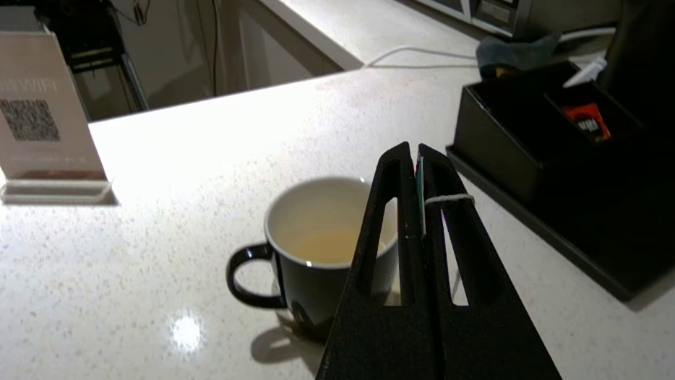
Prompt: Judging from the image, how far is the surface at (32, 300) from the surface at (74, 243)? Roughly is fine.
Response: 6 centimeters

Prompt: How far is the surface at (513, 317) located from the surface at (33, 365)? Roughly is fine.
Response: 36 centimeters

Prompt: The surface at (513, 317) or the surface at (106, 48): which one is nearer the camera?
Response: the surface at (513, 317)

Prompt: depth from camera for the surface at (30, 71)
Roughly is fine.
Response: 42 centimeters

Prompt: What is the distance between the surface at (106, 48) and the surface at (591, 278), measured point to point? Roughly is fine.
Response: 134 centimeters

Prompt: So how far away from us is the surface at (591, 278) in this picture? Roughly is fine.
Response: 39 centimeters

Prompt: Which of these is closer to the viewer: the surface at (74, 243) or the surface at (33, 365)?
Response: the surface at (33, 365)

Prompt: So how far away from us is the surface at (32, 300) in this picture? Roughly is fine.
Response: 38 centimeters

